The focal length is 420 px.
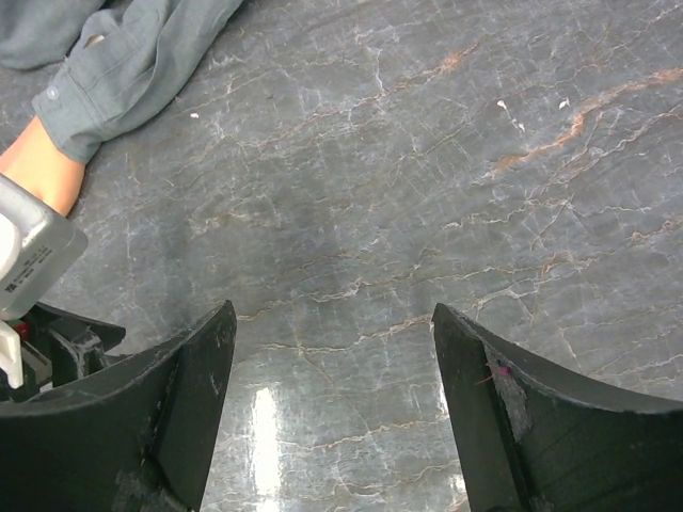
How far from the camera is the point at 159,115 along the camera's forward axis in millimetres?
383

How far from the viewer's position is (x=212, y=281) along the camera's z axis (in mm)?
348

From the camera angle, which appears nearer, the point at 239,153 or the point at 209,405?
the point at 209,405

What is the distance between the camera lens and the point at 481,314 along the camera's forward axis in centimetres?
31.1

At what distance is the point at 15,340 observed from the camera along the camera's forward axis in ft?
0.533

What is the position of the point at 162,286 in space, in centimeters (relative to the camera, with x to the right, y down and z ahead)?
(-15.1, 2.5, 35.4)

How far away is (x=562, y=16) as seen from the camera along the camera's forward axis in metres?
0.341

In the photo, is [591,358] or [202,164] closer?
[591,358]

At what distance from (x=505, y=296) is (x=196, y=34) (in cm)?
33.6

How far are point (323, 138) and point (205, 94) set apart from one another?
0.400ft

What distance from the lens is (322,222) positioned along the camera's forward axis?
1.122 feet

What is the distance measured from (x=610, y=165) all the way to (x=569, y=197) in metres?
0.040

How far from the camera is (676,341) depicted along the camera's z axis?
28.9 centimetres

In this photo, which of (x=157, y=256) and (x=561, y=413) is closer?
(x=561, y=413)

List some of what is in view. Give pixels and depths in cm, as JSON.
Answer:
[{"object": "grey sleeve", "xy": [108, 85], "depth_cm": 34.5}]

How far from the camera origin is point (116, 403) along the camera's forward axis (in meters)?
0.070

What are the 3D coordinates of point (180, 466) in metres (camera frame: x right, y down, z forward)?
(-0.037, 0.049, 0.097)

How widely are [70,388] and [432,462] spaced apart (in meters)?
0.279
